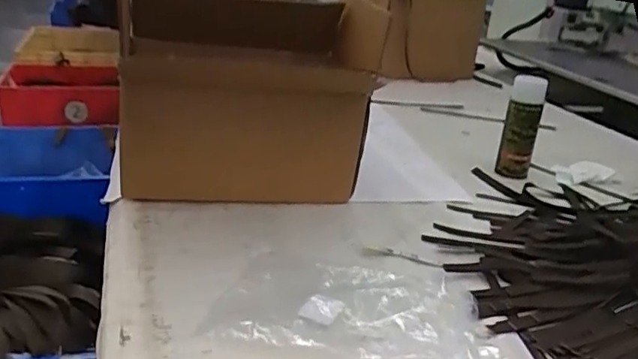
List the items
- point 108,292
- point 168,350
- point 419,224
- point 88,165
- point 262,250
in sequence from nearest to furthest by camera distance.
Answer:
point 168,350 < point 108,292 < point 262,250 < point 419,224 < point 88,165

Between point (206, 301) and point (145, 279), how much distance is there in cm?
10.3

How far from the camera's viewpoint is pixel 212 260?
775 mm

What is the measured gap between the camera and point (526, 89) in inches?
40.43

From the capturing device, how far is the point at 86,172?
7.927 feet

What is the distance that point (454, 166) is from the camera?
1316 millimetres

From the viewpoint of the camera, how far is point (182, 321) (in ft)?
2.126

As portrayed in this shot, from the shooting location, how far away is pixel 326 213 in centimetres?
90.2

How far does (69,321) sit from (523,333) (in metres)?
1.077

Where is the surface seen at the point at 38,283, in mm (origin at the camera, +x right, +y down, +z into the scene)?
(-699, 259, 1463)

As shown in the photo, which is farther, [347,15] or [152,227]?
[347,15]

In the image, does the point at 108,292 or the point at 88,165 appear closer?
the point at 108,292

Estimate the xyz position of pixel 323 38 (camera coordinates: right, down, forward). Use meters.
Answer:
(0.008, -0.229, 0.955)

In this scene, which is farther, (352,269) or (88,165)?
(88,165)

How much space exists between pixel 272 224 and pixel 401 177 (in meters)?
0.485

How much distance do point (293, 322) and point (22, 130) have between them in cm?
223.0

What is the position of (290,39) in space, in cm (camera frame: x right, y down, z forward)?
(-4.4, -21.8, 91.3)

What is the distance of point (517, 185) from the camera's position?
1.076 metres

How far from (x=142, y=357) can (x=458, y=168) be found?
900 mm

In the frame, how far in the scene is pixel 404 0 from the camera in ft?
5.230

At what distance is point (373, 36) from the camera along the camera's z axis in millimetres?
1034

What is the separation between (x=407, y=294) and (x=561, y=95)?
1328 millimetres

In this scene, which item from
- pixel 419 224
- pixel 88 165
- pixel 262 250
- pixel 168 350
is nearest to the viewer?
pixel 168 350
